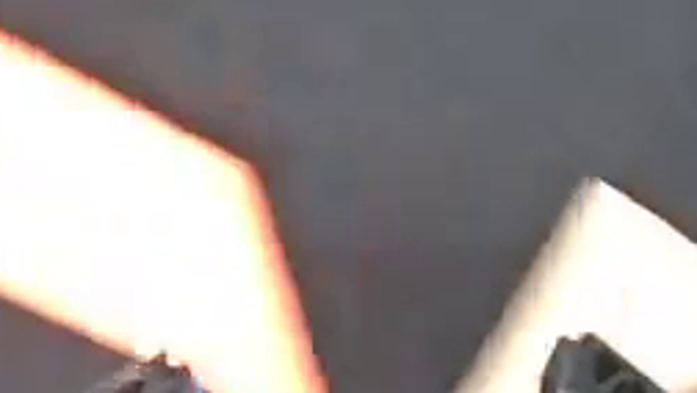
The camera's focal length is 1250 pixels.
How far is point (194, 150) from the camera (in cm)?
14.8
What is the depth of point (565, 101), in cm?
15.9
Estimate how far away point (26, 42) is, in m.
0.15
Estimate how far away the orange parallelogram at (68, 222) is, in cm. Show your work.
True size ≈ 2.8 cm
Endpoints: (26, 306), (131, 101)
Size in the image = √((131 − 26)² + (306 − 101)²) = 230 px
Depth = focal length × true size / size in the image = 1250 × 2.8 / 230 = 15.2 cm
